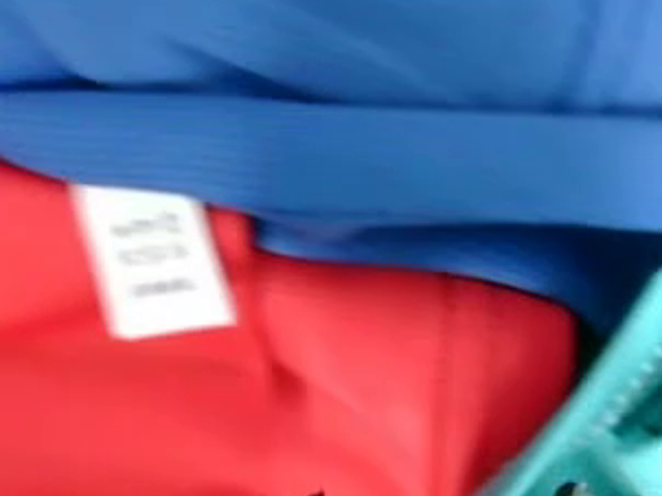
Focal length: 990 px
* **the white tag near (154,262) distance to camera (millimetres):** 108
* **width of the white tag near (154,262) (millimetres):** 14
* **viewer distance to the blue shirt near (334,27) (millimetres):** 97
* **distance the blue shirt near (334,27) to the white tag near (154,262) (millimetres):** 31
